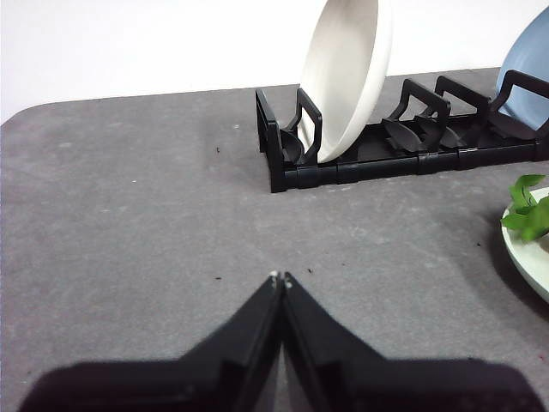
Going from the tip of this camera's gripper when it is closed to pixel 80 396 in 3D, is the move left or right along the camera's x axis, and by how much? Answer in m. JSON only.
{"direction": "left", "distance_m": 0.026}

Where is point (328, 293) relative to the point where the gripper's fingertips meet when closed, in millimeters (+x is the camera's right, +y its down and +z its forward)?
(35, 38, 157)

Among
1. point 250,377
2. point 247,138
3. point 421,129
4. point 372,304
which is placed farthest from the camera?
point 247,138

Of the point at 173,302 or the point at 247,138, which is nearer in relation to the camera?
the point at 173,302

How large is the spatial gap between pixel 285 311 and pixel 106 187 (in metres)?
0.386

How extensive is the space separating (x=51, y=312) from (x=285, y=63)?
1.996ft

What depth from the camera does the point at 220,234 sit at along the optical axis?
1.165ft

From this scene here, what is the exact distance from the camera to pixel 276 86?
2.463 ft

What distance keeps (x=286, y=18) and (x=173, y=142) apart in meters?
0.341

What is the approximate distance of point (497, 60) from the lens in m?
0.815

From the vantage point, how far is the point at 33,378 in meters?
0.239

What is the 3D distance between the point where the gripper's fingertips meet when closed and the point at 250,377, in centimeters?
5.6

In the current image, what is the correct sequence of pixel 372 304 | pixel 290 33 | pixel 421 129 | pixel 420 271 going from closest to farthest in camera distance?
pixel 372 304 → pixel 420 271 → pixel 421 129 → pixel 290 33

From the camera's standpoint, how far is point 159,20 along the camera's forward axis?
0.675 m

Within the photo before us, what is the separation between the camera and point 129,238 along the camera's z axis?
1.164ft

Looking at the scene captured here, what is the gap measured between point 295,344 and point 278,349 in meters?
0.027

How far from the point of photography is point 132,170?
470 mm

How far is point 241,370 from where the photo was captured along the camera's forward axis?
70 mm

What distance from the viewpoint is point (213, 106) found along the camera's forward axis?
65.6 cm

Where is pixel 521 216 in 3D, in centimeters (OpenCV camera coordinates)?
(18.6, 0.8, 30.4)

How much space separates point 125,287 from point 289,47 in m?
0.580

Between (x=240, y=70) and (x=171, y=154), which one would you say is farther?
(x=240, y=70)

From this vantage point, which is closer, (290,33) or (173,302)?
(173,302)

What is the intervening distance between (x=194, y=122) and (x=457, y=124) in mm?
379

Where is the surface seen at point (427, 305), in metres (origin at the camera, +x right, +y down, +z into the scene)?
(0.103, 0.070, 0.276)

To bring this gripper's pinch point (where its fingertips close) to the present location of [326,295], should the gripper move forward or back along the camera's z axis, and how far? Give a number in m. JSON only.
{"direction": "forward", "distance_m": 0.155}

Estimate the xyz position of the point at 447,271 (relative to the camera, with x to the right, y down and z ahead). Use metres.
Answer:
(0.130, 0.051, 0.305)
